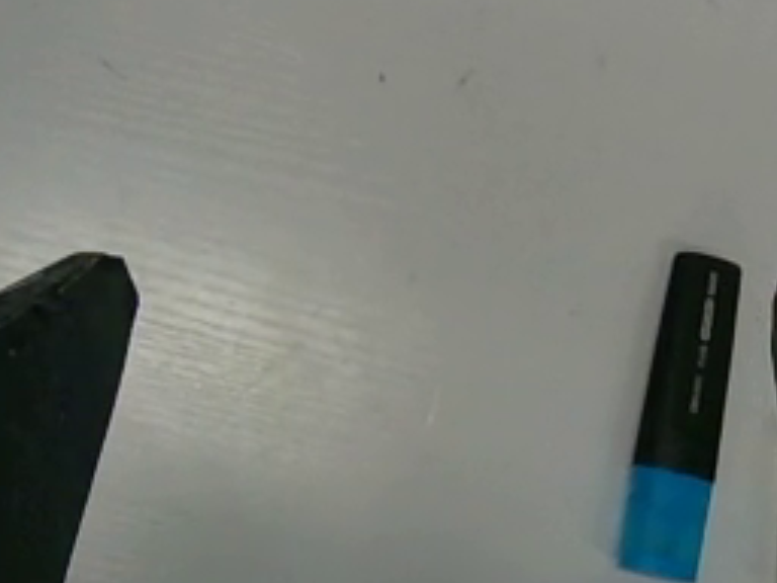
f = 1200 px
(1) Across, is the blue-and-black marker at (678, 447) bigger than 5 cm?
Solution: No.
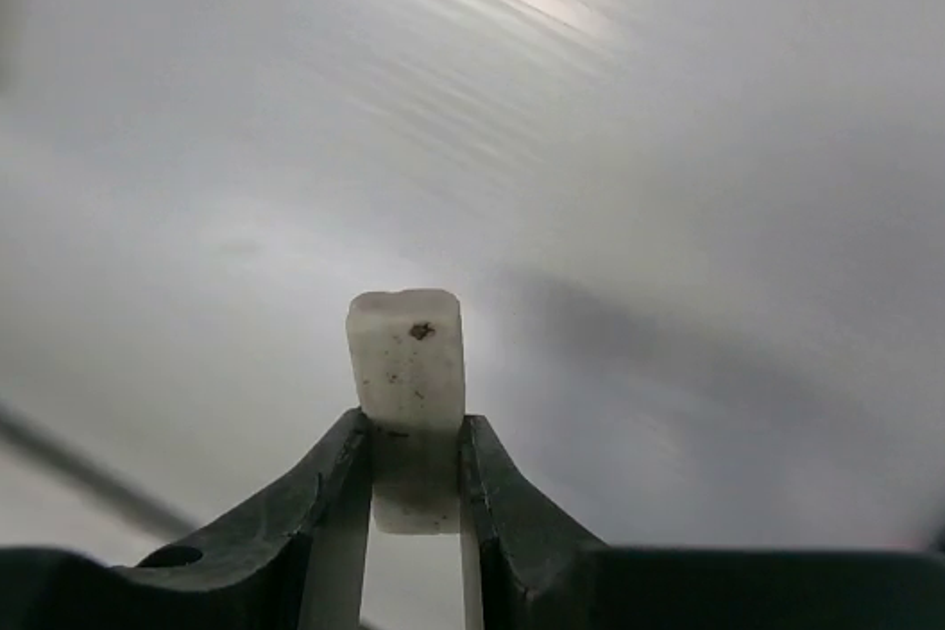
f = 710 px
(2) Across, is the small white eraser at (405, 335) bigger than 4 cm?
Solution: No.
